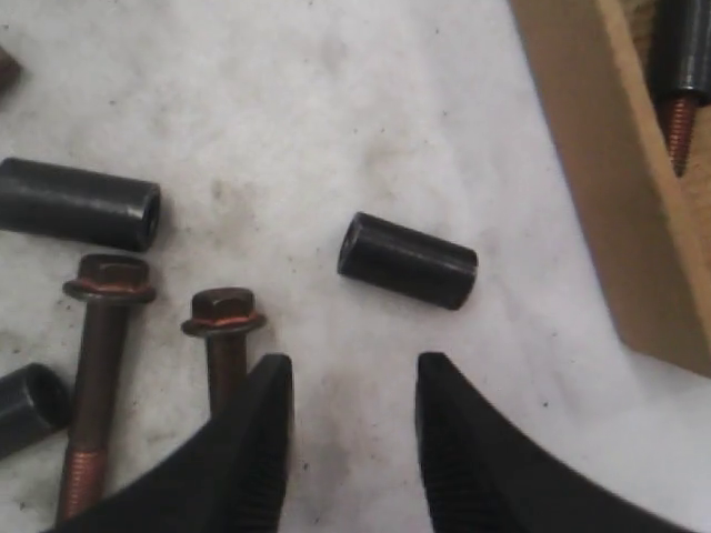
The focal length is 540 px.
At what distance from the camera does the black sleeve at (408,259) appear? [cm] 13.6 centimetres
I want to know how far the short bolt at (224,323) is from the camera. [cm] 13.0 centimetres
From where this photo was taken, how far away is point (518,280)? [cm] 15.7 centimetres
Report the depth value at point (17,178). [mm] 123 millimetres
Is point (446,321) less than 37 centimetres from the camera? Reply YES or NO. YES
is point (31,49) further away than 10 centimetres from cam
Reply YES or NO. YES
